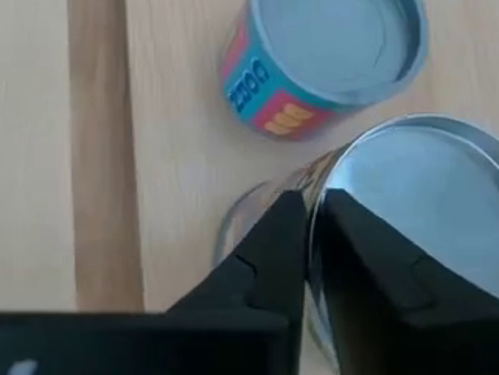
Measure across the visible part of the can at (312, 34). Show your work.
True size ≈ 5.8 cm
Edges: (245, 6), (412, 77)
Size in the image = √((412 - 245)² + (77 - 6)²) = 181 px
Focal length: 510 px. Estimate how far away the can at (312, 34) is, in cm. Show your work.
Depth = focal length · true size / size in the image = 510 · 5.8 / 181 = 16.3 cm
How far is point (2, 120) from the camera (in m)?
0.221
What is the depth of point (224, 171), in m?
0.197
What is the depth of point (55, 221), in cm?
21.7
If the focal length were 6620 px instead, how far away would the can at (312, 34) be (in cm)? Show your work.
Depth = focal length · true size / size in the image = 6620 · 5.8 / 181 = 212.1 cm
